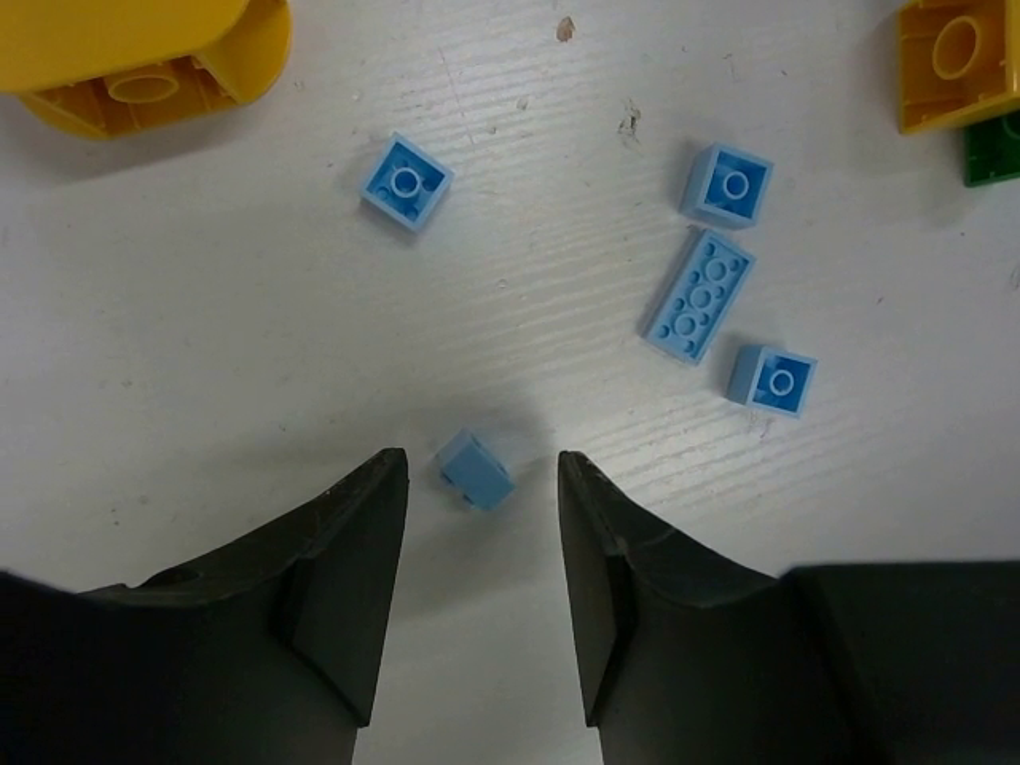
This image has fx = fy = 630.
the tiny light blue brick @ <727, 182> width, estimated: 2cm
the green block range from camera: 16cm
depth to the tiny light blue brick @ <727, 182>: 15cm
